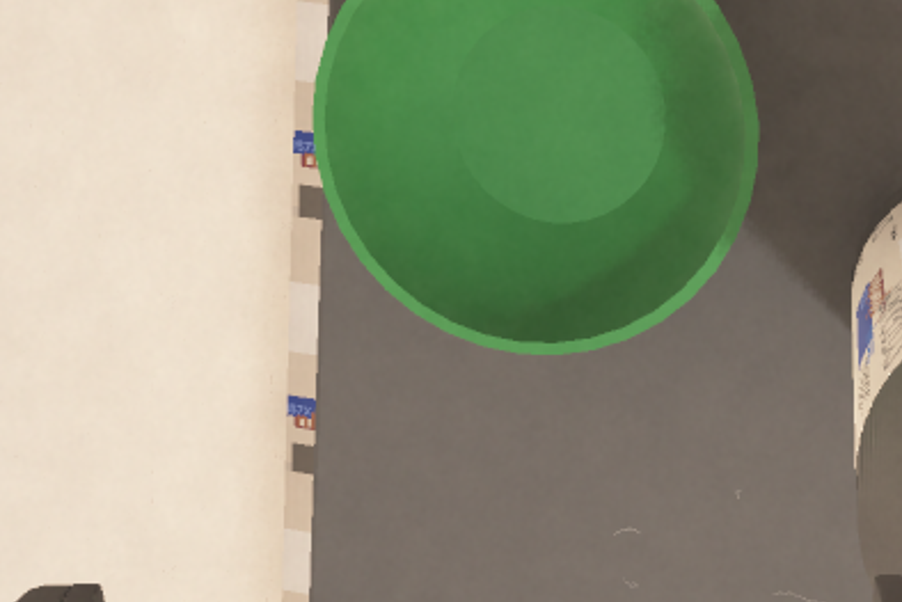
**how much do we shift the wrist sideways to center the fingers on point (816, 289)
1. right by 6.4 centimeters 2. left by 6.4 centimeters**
1

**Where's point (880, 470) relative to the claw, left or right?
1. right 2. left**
1

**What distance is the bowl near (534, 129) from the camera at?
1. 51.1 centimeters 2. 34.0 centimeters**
2

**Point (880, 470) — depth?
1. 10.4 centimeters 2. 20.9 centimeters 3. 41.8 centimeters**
2

